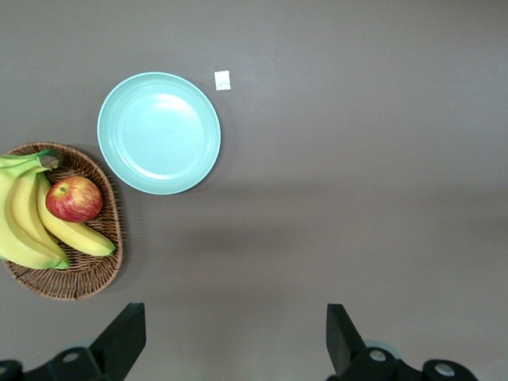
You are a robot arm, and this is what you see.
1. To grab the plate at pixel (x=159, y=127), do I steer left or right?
Left.
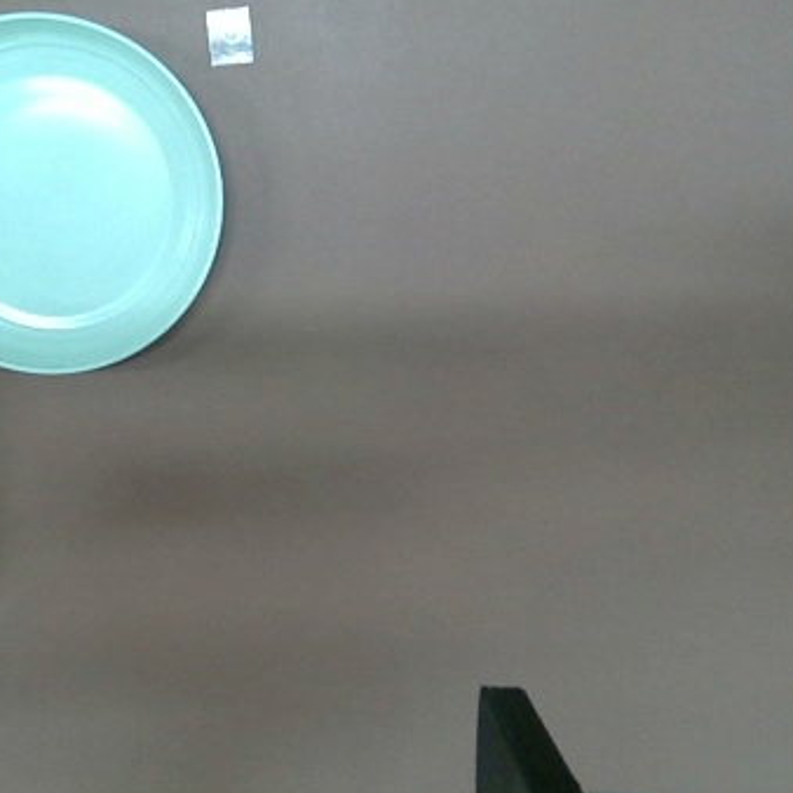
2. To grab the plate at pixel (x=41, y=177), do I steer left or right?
Left.
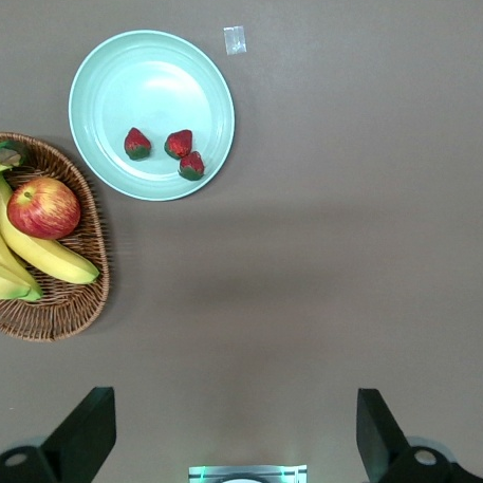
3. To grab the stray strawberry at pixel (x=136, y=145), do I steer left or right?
Left.
